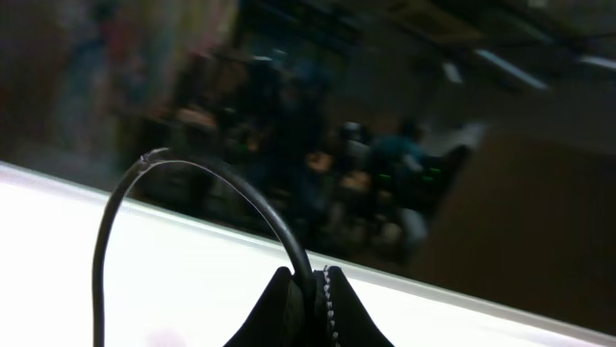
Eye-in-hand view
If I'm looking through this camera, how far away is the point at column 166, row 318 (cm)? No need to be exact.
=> Approximately 42 centimetres.
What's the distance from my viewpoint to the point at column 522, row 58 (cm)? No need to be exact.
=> Roughly 142 centimetres from the viewpoint.
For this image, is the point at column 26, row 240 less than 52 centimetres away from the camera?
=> Yes
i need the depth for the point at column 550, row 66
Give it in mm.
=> Close to 1424 millimetres.
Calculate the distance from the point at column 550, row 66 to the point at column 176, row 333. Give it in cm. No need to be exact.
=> Around 178 centimetres, point to point.
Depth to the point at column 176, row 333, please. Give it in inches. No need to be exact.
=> Somewhere near 17 inches.
